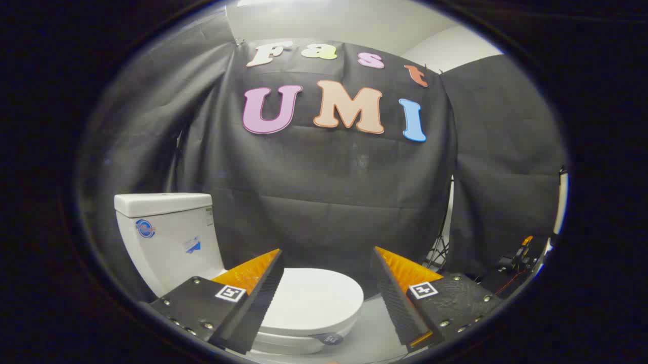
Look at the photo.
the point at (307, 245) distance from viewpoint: 63.6 centimeters
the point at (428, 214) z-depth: 72.7 centimeters
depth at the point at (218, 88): 58.1 centimeters
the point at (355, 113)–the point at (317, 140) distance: 24.3 centimeters
